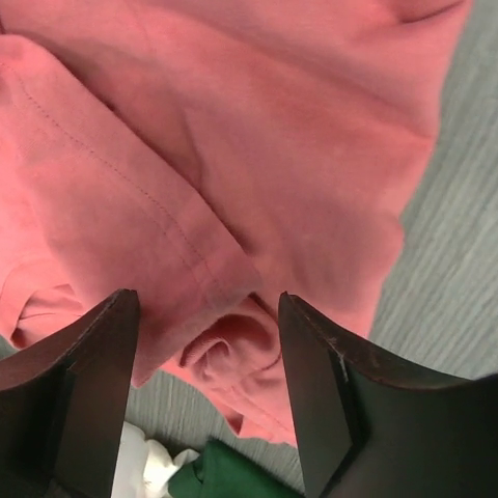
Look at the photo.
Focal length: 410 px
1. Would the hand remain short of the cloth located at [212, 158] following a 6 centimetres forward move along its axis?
No
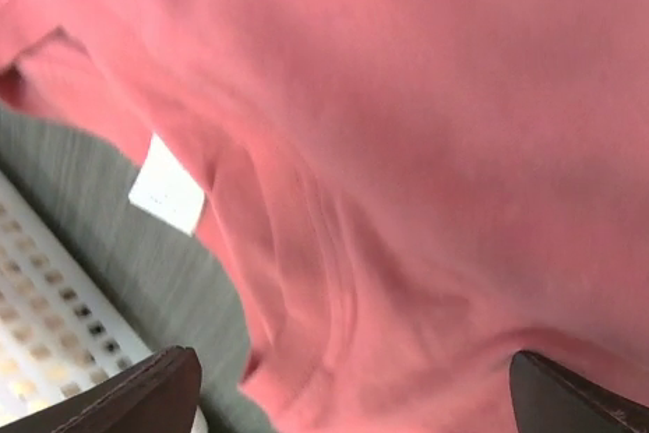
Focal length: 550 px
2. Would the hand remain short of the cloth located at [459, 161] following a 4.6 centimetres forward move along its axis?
No
